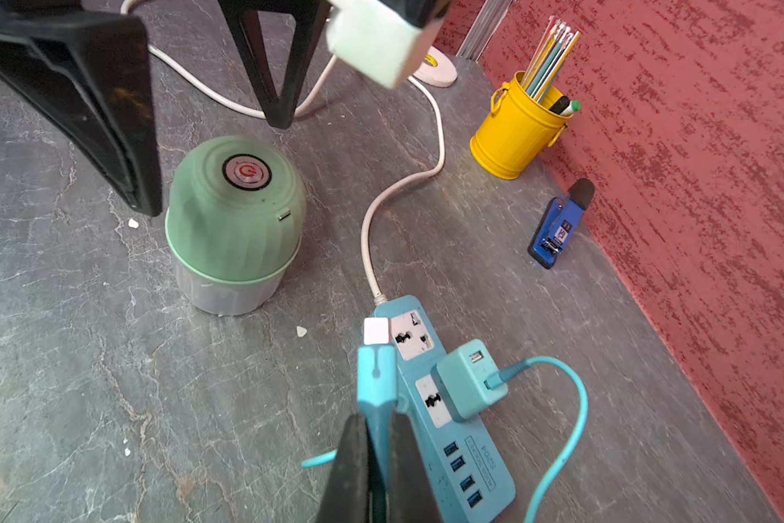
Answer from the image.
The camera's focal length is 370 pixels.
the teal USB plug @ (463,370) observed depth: 263mm.
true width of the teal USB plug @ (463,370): 46mm.
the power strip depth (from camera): 259mm.
